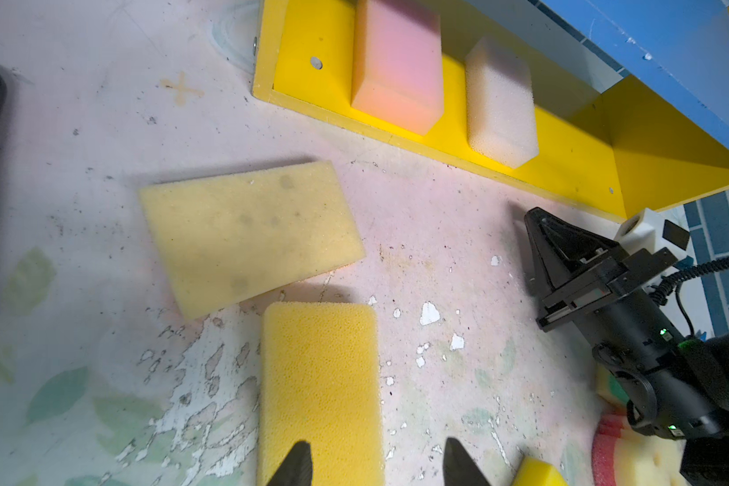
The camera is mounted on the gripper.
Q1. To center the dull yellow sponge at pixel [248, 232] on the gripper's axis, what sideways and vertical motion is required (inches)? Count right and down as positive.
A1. (-2.8, -1.3)

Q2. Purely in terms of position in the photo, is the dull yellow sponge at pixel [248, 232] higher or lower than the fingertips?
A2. Higher

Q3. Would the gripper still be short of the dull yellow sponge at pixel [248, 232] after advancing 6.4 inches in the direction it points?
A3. Nope

